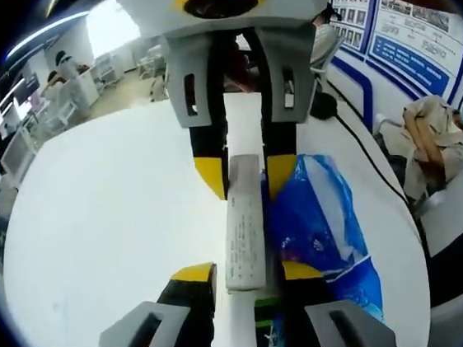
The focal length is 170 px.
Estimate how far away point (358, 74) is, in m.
1.497
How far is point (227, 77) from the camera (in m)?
0.117
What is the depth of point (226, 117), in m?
0.302
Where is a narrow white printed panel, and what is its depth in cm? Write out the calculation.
Location: (245, 225)
Opposite edges: (226, 222), (263, 222)
Size in the image = 263 - 226 = 37 px
True size ≈ 2.6 cm
Distance = focal length · true size / size in the image = 170 · 2.6 / 37 = 11.9 cm
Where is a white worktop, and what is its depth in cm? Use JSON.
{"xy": [101, 221], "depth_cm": 17.9}
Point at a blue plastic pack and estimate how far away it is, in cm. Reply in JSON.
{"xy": [324, 229], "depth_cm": 13.1}
